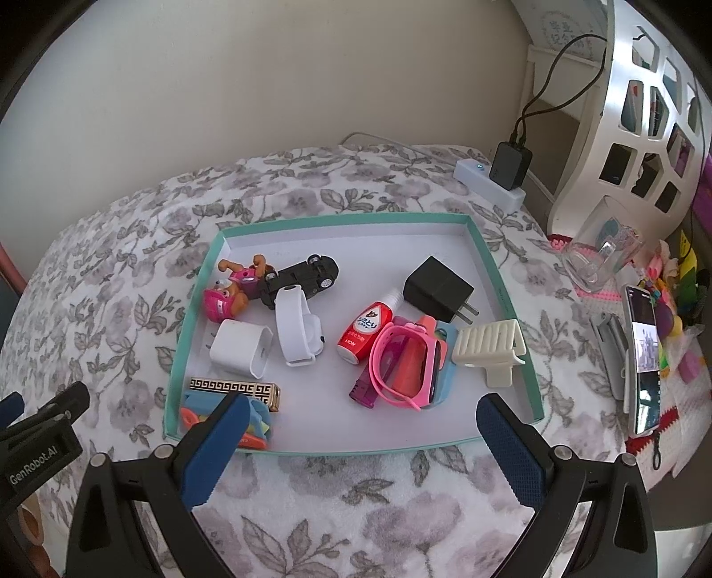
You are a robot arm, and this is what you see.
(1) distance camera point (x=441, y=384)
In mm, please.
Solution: about 191mm
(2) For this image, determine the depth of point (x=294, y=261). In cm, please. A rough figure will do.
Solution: about 28cm
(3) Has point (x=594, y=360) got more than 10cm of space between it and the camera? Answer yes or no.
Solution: yes
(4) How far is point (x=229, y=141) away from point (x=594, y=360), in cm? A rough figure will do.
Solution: about 70cm
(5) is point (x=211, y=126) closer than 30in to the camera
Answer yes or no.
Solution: yes
